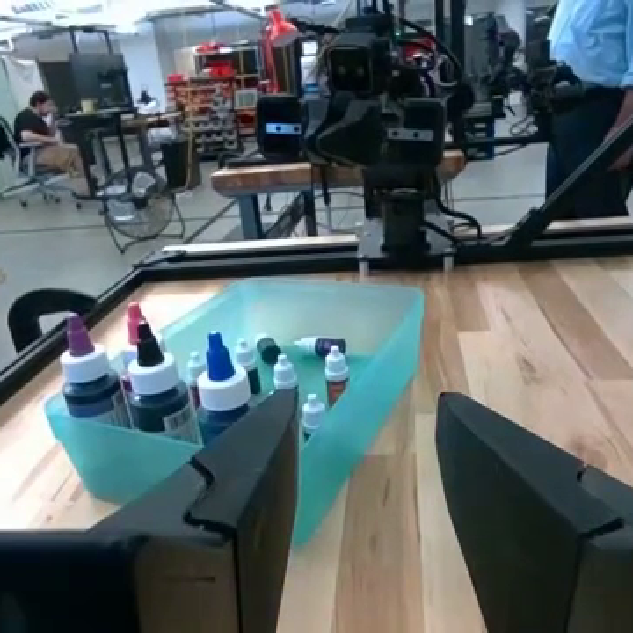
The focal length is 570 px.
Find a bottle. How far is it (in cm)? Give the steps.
Location: (94, 398)
Endpoints: (71, 316), (100, 421)
Apparent span = √((100 − 71)² + (421 − 316)²) = 109 px
Physical span ≈ 6.8 cm
Depth = focal length × physical span ÷ apparent span = 570 × 6.8 ÷ 109 = 35.6 cm
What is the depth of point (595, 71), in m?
1.394
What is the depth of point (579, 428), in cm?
39.6
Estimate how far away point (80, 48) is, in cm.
445.0
